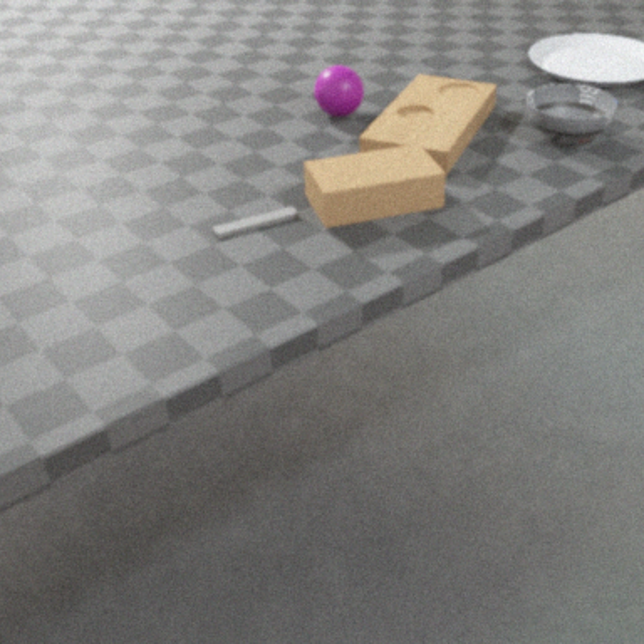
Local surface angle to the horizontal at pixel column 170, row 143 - 0°
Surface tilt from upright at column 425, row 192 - 0°
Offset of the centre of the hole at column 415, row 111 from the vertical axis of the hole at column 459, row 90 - 7.9 centimeters
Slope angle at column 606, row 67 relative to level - 0°
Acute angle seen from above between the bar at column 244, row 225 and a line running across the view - 26°
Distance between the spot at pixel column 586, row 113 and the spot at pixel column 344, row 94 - 26.8 centimeters
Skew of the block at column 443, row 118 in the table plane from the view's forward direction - 26°
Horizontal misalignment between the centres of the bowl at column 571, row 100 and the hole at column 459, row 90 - 13.4 centimeters
